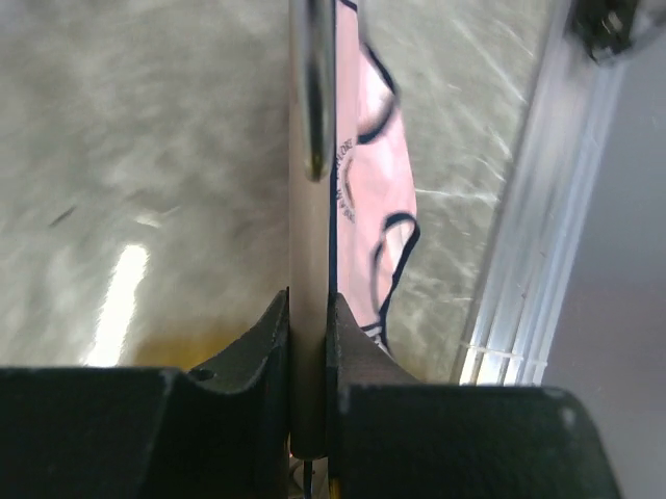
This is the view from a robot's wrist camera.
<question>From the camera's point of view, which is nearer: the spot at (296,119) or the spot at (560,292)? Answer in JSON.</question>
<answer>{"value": "spot at (296,119)"}</answer>
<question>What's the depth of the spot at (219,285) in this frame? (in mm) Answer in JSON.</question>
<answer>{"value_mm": 287}</answer>
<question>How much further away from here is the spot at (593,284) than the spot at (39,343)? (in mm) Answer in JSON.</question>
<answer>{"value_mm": 138}</answer>
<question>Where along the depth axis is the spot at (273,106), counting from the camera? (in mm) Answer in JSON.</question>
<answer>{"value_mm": 293}</answer>
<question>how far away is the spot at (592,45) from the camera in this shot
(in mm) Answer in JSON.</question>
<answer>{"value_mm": 374}</answer>
